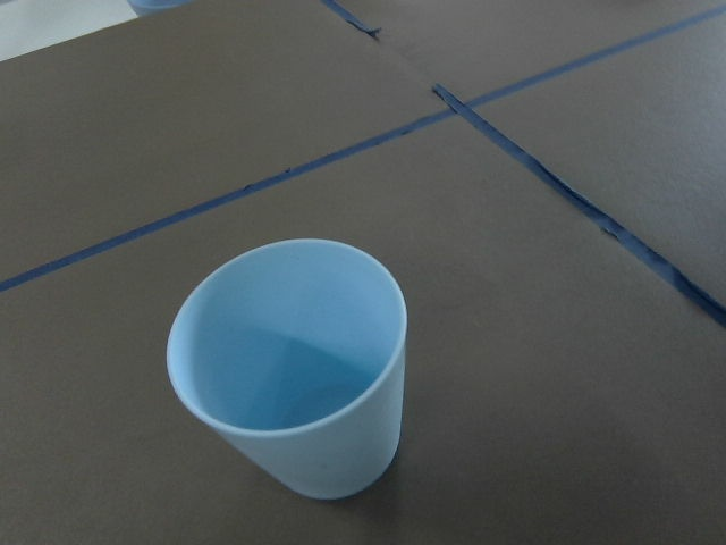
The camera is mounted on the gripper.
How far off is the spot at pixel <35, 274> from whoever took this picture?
It's 33.3 cm away.
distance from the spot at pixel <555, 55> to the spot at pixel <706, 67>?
My estimate is 10.5 cm.
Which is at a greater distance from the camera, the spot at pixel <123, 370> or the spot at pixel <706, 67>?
the spot at pixel <706, 67>
